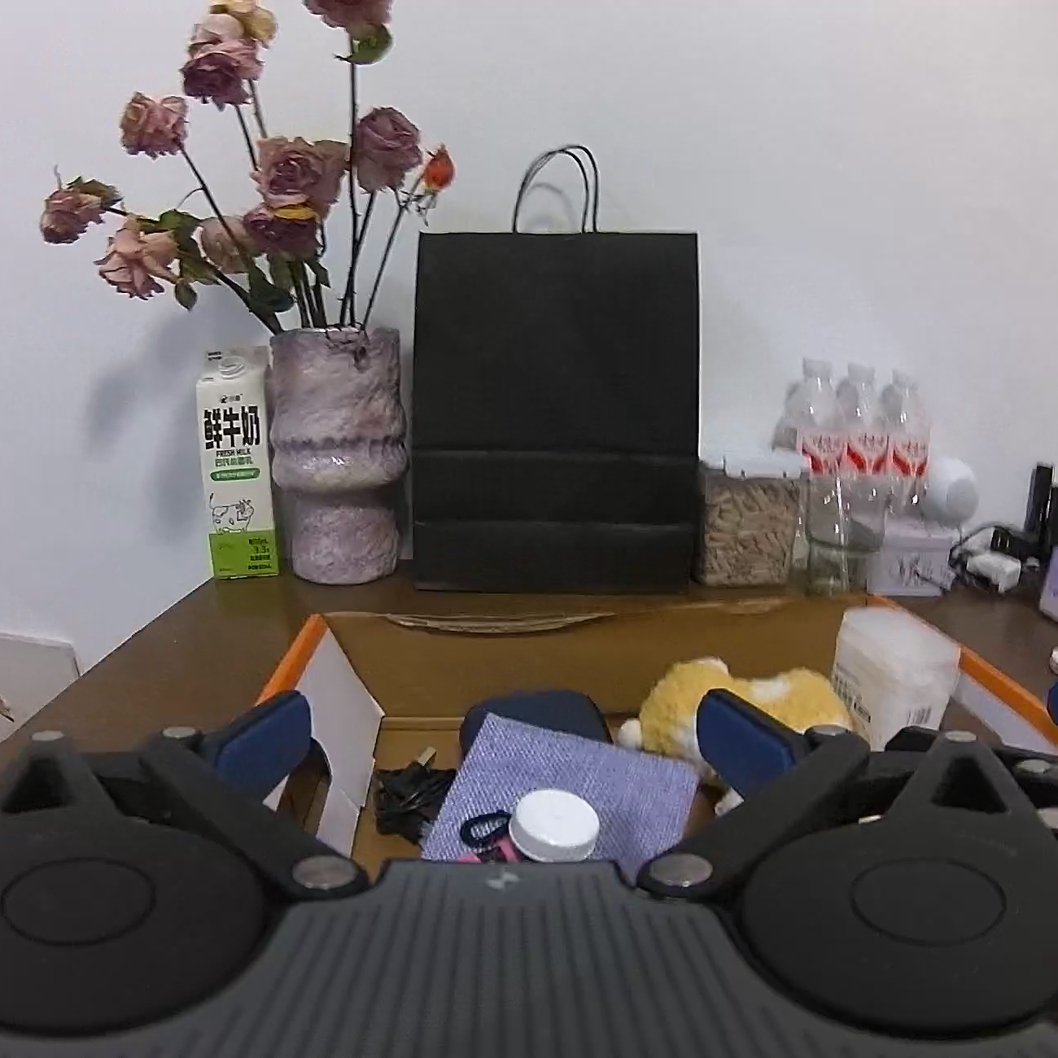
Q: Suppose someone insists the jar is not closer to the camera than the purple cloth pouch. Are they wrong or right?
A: right
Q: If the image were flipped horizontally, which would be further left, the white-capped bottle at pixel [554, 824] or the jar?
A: the jar
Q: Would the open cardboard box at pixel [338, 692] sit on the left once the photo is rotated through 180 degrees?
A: no
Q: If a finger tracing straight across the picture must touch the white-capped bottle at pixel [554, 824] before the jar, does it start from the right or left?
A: left
